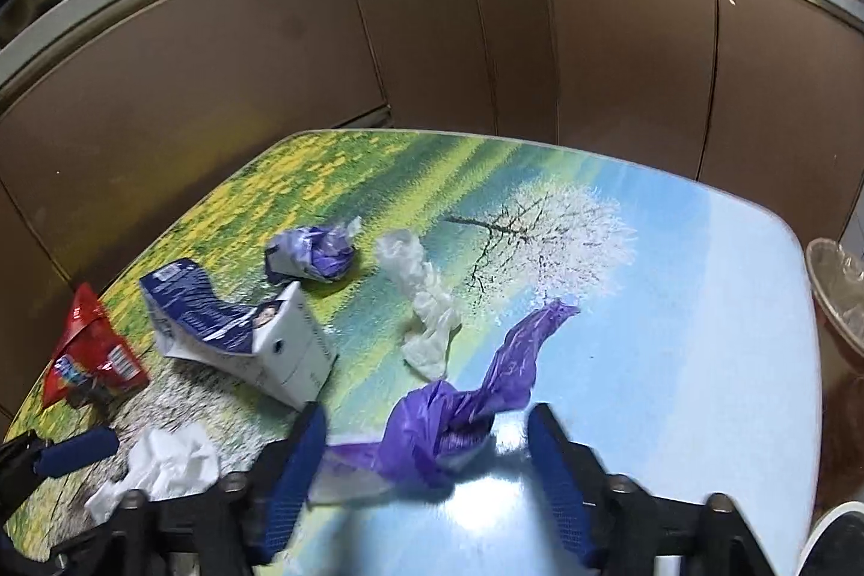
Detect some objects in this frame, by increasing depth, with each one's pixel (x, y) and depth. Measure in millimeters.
- crumpled purple wrapper: [431, 432], 119 mm
- crumpled white tissue: [162, 464], 128 mm
- white blue carton: [277, 346], 137 mm
- crumpled white tissue: [400, 254], 159 mm
- purple plastic bag: [323, 254], 208 mm

